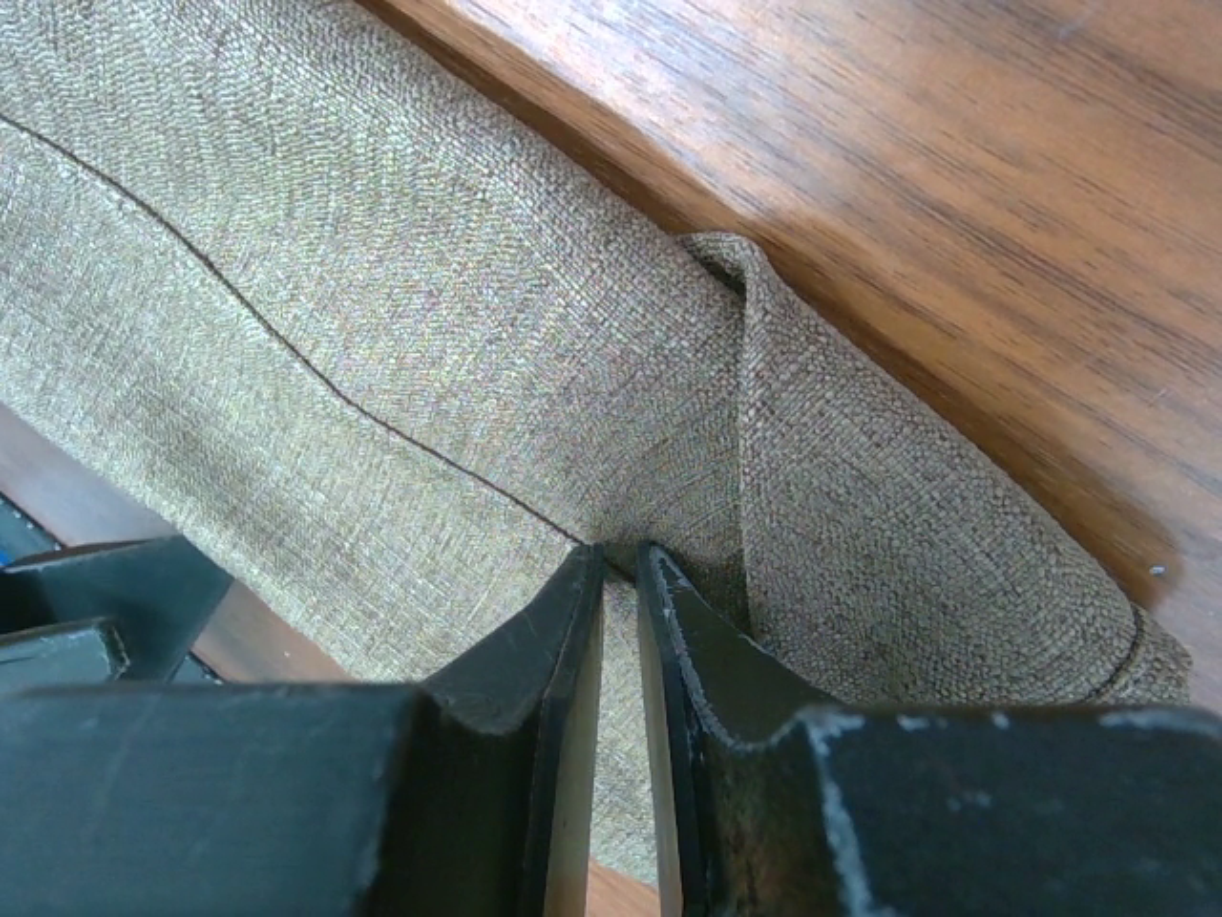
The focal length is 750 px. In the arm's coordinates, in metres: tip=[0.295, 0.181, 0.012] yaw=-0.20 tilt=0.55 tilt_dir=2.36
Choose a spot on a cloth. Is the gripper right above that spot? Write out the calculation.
Cloth: pixel (316, 300)
Spot straight below the gripper: (619, 560)
Error right in the picture ~ -0.061 m
Error up in the picture ~ 0.046 m
Picture right, in the arm's axes = (cos(yaw), sin(yaw)) = (cos(-0.20), sin(-0.20)) = (0.980, -0.199)
Picture up, in the arm's axes = (-sin(yaw), cos(yaw)) = (0.199, 0.980)
Move = error right * picture right + error up * picture up = -0.061 * (0.980, -0.199) + 0.046 * (0.199, 0.980) = (-0.051, 0.057) m
Goal = tip + move = (0.295, 0.181) + (-0.051, 0.057) = (0.244, 0.238) m
Distance to move = sqrt((-0.051)**2 + 0.057**2) = 0.076 m
Lined up (within 0.02 m)? 0.076 >= 0.02, so no
